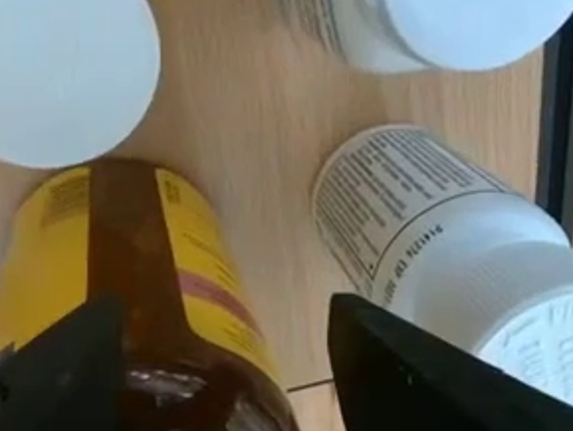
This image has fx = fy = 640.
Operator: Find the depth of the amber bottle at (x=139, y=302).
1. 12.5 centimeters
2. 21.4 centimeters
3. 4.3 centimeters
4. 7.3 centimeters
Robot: 1
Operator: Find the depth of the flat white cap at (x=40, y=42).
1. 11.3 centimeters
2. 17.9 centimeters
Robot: 1
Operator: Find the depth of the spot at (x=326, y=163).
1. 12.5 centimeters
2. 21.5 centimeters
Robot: 2
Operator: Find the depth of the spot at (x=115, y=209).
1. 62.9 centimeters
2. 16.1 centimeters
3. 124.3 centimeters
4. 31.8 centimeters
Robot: 2
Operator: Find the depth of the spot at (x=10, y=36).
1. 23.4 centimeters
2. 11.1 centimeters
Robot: 2
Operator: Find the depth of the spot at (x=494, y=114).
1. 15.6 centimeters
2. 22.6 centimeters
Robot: 2
